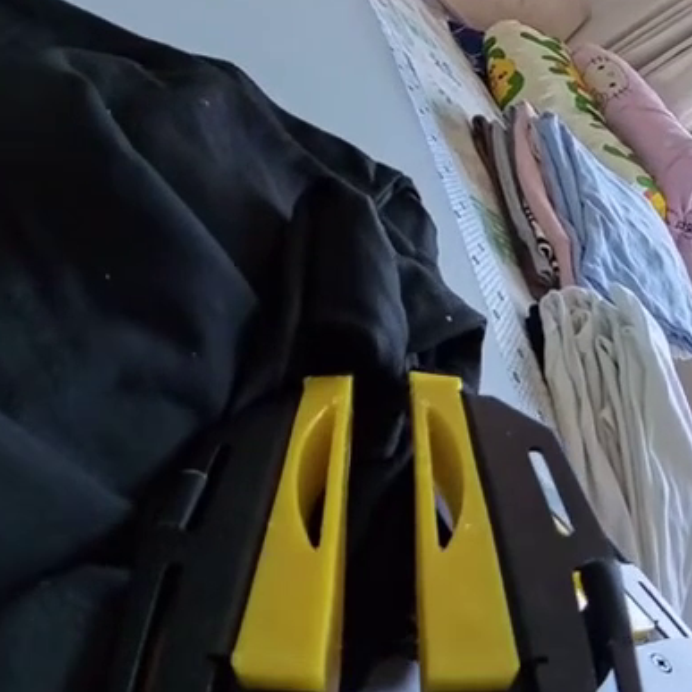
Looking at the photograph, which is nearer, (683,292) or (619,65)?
(683,292)

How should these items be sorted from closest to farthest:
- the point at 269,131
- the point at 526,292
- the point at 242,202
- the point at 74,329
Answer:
the point at 74,329, the point at 242,202, the point at 269,131, the point at 526,292

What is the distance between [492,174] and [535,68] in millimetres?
1153

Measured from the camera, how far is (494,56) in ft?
5.710

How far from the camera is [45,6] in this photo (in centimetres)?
18.8

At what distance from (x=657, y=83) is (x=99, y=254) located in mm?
2619

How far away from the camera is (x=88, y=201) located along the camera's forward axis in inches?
5.35

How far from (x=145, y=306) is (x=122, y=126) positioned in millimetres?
83

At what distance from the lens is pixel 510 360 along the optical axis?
47.1 centimetres

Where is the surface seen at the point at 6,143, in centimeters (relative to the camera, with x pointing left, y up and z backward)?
(10.4, 6.1, -12.6)

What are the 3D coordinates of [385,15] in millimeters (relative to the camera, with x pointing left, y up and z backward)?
(-80, 782, -1038)

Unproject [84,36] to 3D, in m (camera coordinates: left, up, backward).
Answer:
(0.128, 0.149, -0.198)

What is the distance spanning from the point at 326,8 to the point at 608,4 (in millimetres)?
2440

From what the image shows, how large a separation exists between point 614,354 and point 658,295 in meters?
0.302

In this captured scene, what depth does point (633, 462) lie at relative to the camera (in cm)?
46.6

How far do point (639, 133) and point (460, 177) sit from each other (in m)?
1.275

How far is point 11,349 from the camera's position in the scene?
11.8cm

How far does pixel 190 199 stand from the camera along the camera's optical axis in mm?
182

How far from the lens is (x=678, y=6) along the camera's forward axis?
1787 mm

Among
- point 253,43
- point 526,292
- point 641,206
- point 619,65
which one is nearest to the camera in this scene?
point 253,43

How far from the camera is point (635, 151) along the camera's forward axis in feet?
4.889

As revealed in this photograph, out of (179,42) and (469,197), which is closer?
(179,42)

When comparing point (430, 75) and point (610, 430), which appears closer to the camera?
point (610, 430)
